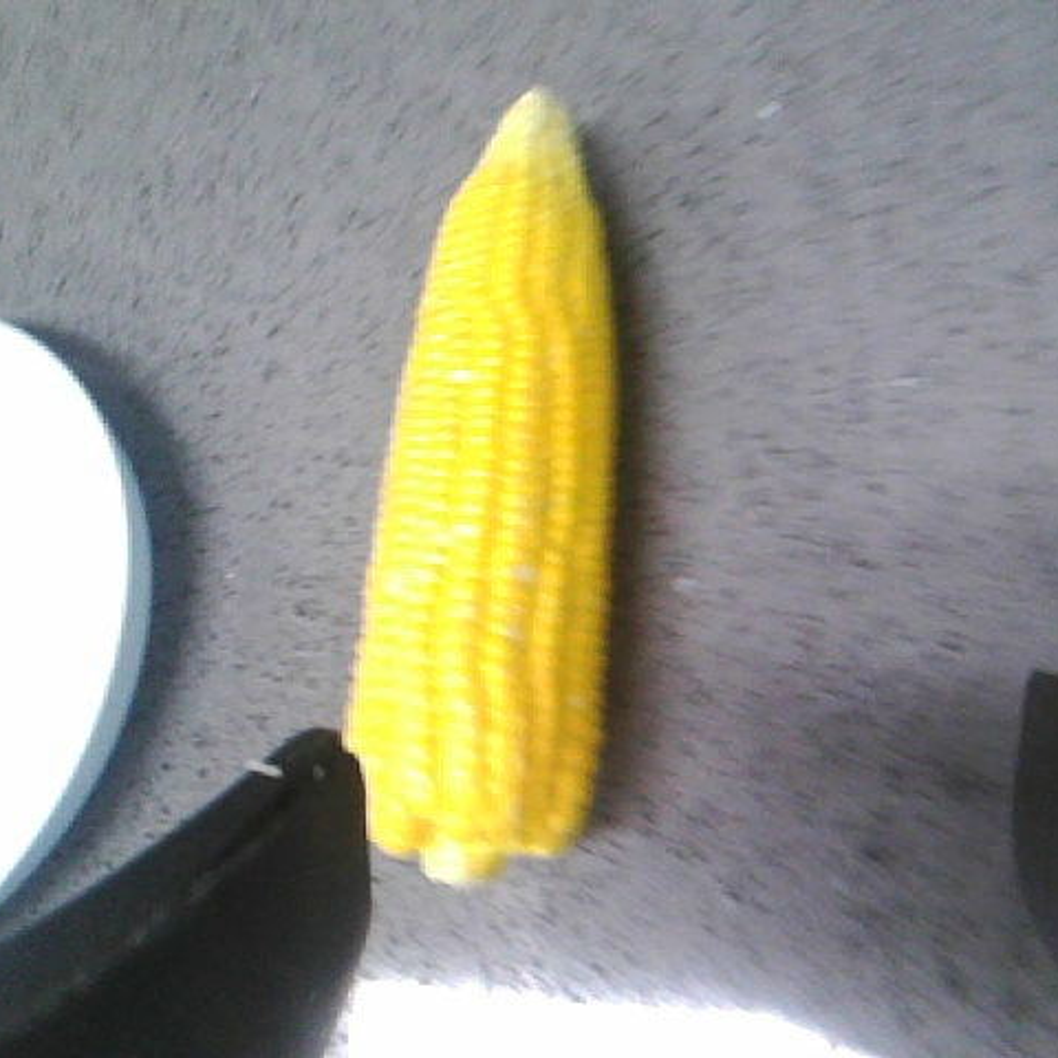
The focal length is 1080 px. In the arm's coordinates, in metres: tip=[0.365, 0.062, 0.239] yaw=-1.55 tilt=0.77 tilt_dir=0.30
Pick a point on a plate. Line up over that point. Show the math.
Plate: pixel (62, 534)
Spot straight below the gripper: (852, 863)
Gap right in the picture ≈ -0.195 m
Gap up in the picture ≈ 0.085 m
Picture right, in the arm's axes = (cos(yaw), sin(yaw)) = (cos(-1.55), sin(-1.55)) = (0.021, -1.000)
Picture up, in the arm's axes = (-sin(yaw), cos(yaw)) = (1.000, 0.021)
Move = gap right × picture right + gap up × picture up = -0.195 × (0.021, -1.000) + 0.085 × (1.000, 0.021) = (0.081, 0.197) m
Goal = tip + move = (0.365, 0.062) + (0.081, 0.197) = (0.446, 0.259) m
Length of the move = √(0.081² + 0.197²) = 0.213 m
Lined up already (within 0.02 m)? 0.213 ≥ 0.02, so no
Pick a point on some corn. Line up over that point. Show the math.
Corn: pixel (479, 666)
Spot straight below the gripper: (852, 863)
Gap right in the picture ≈ -0.062 m
Gap up in the picture ≈ 0.034 m
Picture right, in the arm's axes = (cos(yaw), sin(yaw)) = (cos(-1.55), sin(-1.55)) = (0.021, -1.000)
Picture up, in the arm's axes = (-sin(yaw), cos(yaw)) = (1.000, 0.021)
Move = gap right × picture right + gap up × picture up = -0.062 × (0.021, -1.000) + 0.034 × (1.000, 0.021) = (0.033, 0.063) m
Goal = tip + move = (0.365, 0.062) + (0.033, 0.063) = (0.398, 0.125) m
Length of the move = √(0.033² + 0.063²) = 0.071 m
Lined up already (within 0.02 m)? 0.071 ≥ 0.02, so no
